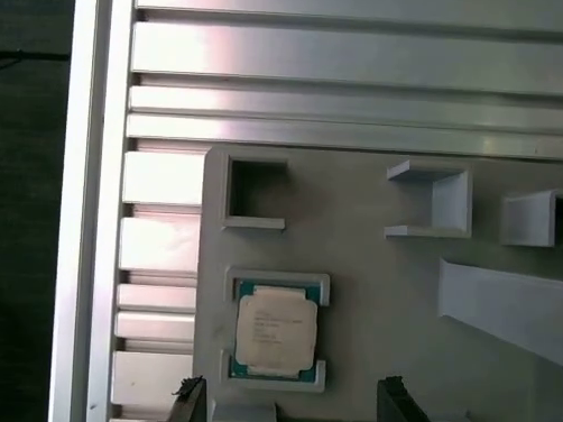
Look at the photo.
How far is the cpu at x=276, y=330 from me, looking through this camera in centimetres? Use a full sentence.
The distance between the lens and the cpu at x=276, y=330 is 24.2 centimetres.
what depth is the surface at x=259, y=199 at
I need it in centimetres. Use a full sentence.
From the viewpoint of this photo, the surface at x=259, y=199 is 26.1 centimetres away.
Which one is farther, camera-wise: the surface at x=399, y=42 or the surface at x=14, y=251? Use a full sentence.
Of the pair the surface at x=399, y=42 and the surface at x=14, y=251, the one farther out is the surface at x=14, y=251.
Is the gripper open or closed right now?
The gripper is open, with a wide gap between its two dark fingertips.
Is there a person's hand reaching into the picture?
No, there isn't.
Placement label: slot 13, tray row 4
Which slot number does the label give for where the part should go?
Slot 13
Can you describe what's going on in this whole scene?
A computer processor sits between two grey brackets on a flat grey board, with several other grey holders and a slanted piece nearby. The board rests on a ridged, silvery metal surface, and the dark tips of a gripper show at the bottom edge.
